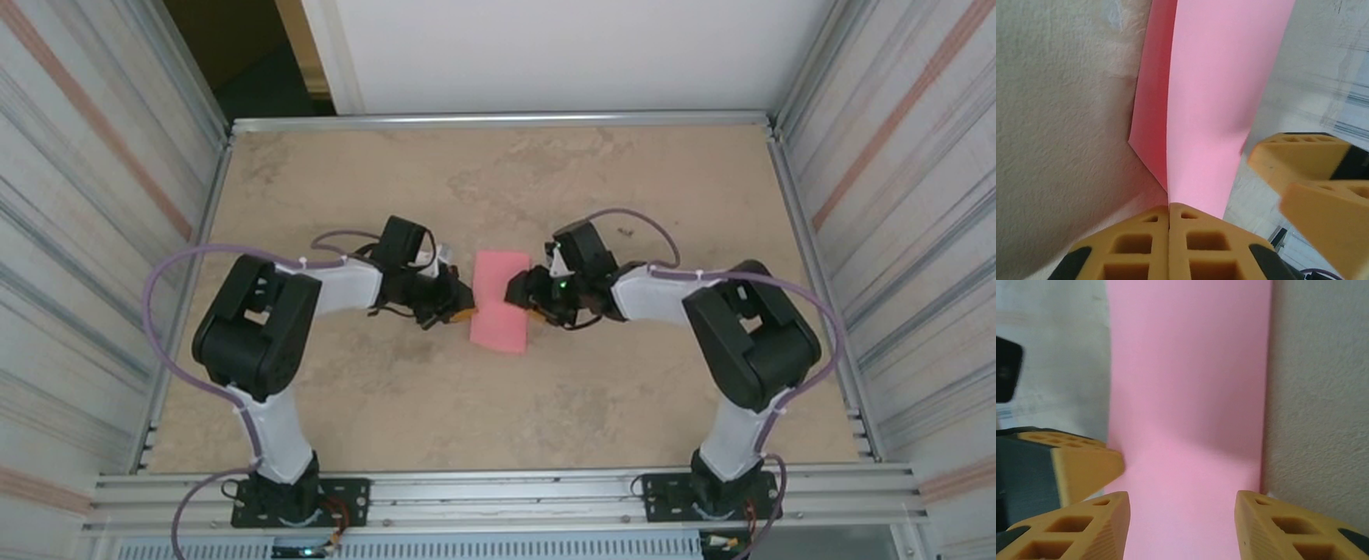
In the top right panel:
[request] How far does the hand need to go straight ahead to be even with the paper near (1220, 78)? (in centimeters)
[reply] Estimated 4.6 cm.
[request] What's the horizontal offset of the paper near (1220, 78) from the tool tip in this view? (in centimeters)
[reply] 2.4 cm to the right.
